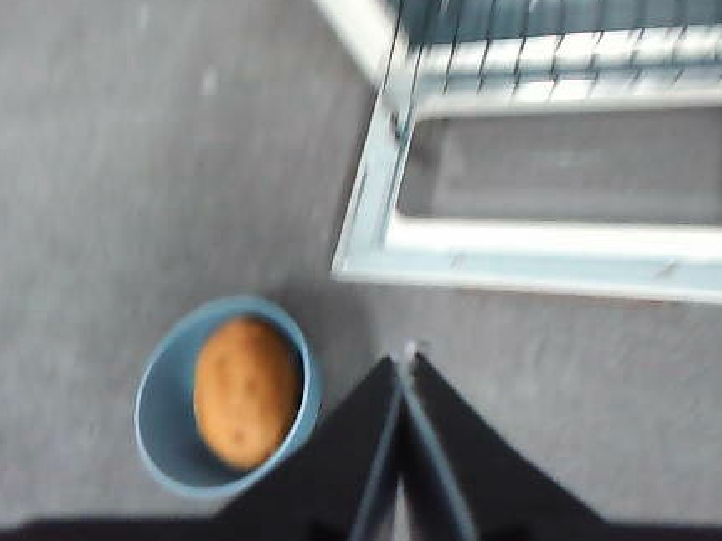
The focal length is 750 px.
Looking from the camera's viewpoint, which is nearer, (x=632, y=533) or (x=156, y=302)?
(x=632, y=533)

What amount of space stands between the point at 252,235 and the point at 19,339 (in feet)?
0.687

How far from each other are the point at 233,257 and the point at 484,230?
19.3 cm

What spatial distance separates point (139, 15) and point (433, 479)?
725mm

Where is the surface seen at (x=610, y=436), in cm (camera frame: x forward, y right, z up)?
(42.2, 14.0, -9.3)

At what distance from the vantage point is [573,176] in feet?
1.607

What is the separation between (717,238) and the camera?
43.4 cm

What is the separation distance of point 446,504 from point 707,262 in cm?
39.2

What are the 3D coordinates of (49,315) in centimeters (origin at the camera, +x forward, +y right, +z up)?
(62.0, -24.5, -3.5)

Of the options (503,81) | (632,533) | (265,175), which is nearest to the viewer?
(632,533)

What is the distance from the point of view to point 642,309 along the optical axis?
1.443 feet

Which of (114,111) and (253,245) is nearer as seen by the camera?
(253,245)

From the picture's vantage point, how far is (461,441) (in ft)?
0.322

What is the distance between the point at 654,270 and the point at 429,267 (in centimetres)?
14.3

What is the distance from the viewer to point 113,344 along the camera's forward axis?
0.584m

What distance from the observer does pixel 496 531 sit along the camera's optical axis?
7.3 centimetres

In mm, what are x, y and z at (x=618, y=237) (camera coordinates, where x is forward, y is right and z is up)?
(459, 160, 21)

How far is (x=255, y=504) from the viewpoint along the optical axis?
84 millimetres

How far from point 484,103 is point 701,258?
0.616ft

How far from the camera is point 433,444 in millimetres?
98

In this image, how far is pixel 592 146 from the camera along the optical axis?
0.494 metres

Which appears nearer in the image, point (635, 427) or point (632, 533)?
point (632, 533)

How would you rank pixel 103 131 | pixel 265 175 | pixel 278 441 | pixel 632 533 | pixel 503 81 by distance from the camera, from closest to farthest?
pixel 632 533
pixel 278 441
pixel 503 81
pixel 265 175
pixel 103 131
